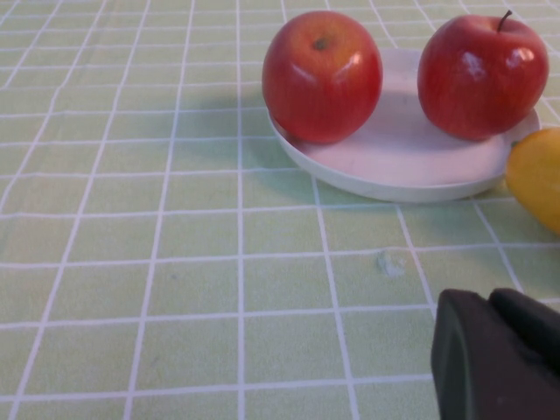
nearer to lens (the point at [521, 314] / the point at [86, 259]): point at [521, 314]
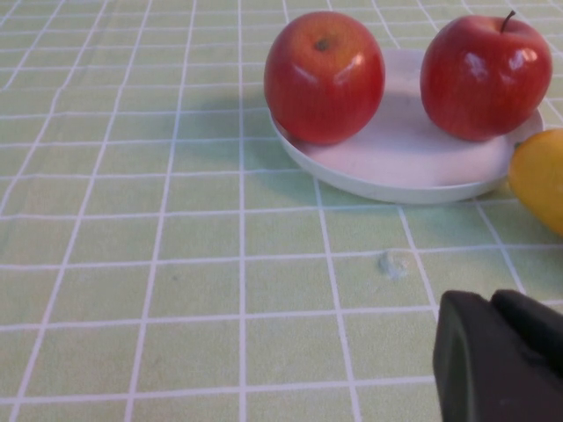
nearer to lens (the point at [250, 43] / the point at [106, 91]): point at [106, 91]
